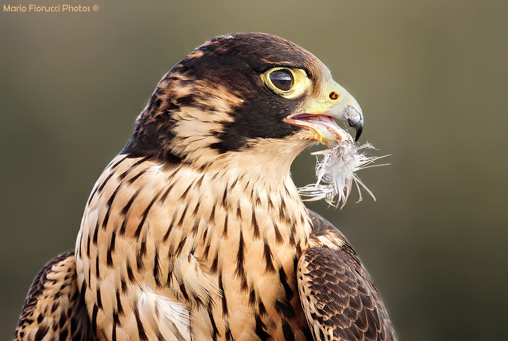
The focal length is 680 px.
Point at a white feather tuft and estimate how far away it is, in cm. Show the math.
Pixel: (339, 173)
Opposite edges: (308, 201), (371, 145)
Span in pixels = sqrt((371 - 308)^2 + (201 - 145)^2) = 84 px
True span: about 2.8 cm
Distance from the camera = focal length * true span / span in pixels = 680 * 2.8 / 84 = 22.7 cm
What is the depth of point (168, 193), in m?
0.215
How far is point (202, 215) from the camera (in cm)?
21.5
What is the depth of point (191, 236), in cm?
21.5
